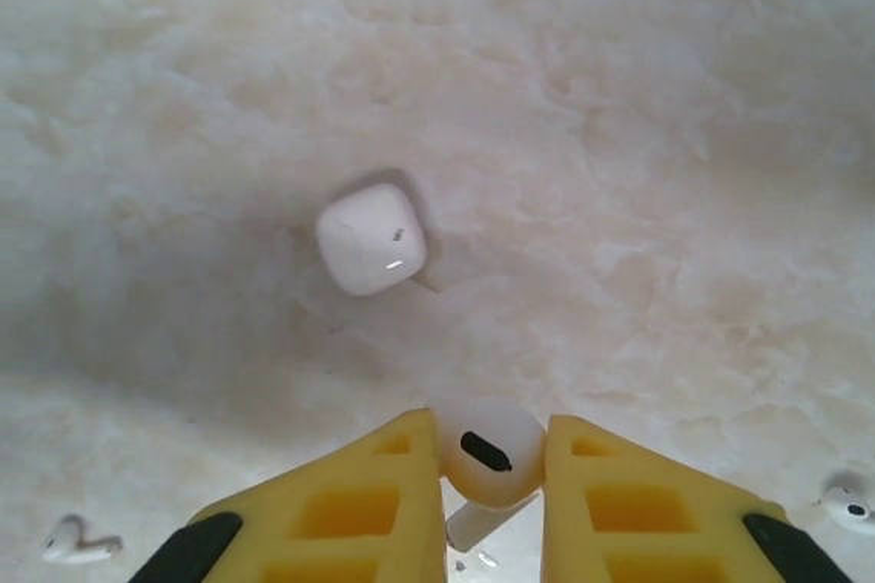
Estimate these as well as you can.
The real-world width of the white charging case is close to 4.6 cm.
The z-distance from the camera to the white charging case is 26.5 cm.
